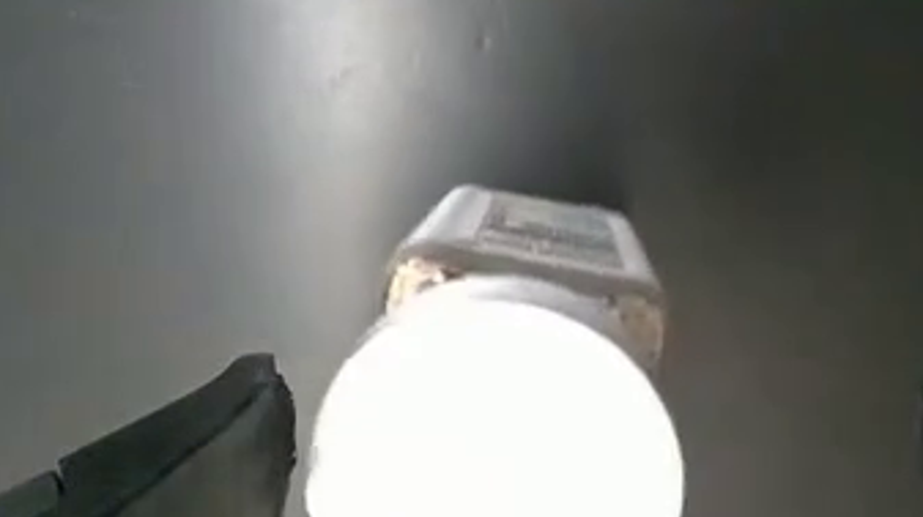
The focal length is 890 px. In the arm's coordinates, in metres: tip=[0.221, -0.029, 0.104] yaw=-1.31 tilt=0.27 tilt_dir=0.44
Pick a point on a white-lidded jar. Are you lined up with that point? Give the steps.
White-lidded jar: pixel (494, 463)
Going straight down, the gripper lands at: (600, 363)
Error right in the picture ≈ -0.016 m
Error up in the picture ≈ -0.015 m
Picture right, in the arm's axes = (cos(yaw), sin(yaw)) = (cos(-1.31), sin(-1.31)) = (0.258, -0.966)
Picture up, in the arm's axes = (-sin(yaw), cos(yaw)) = (0.966, 0.258)
Move = error right × picture right + error up × picture up = -0.016 × (0.258, -0.966) + (-0.015) × (0.966, 0.258) = (-0.019, 0.012) m
New position = tip + move = (0.221, -0.029) + (-0.019, 0.012) = (0.202, -0.017) m
Distance to move = √((-0.019)² + 0.012²) = 0.022 m
Lined up (within 0.02 m)? 0.022 ≥ 0.02, so no
